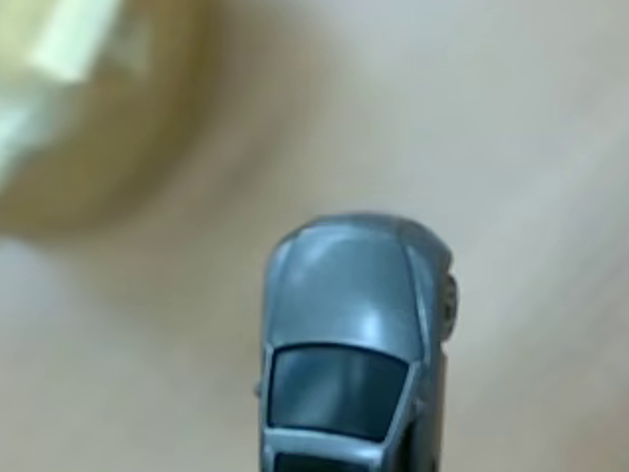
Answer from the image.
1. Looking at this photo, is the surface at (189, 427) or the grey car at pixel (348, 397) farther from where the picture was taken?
surface at (189, 427)
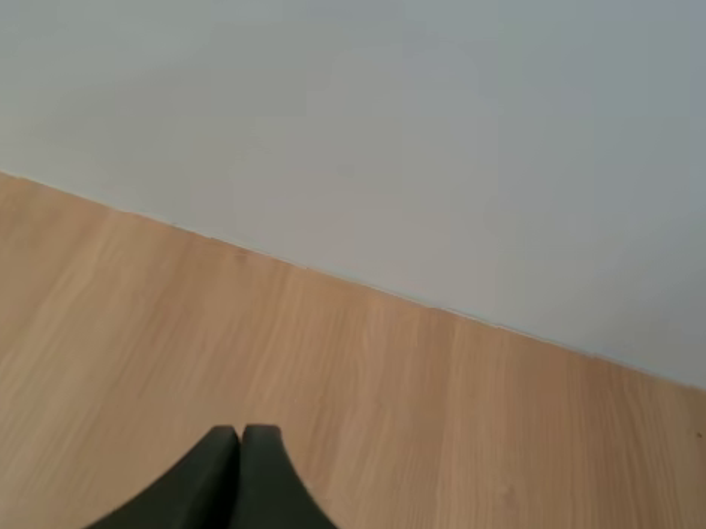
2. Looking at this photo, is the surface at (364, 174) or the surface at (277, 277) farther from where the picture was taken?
surface at (277, 277)
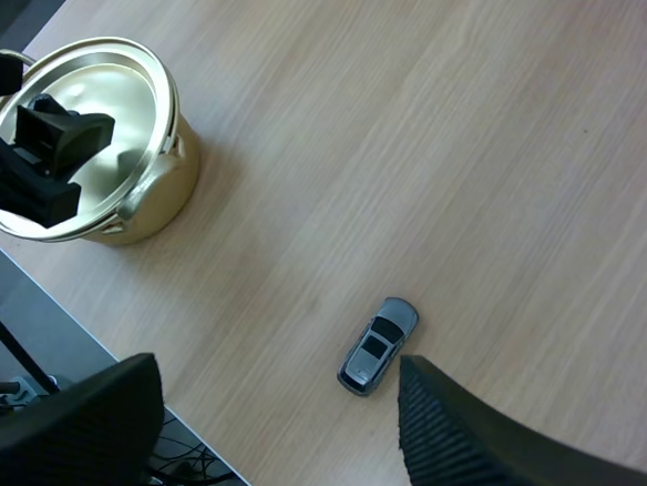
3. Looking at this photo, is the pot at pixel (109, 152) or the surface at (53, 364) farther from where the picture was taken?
surface at (53, 364)
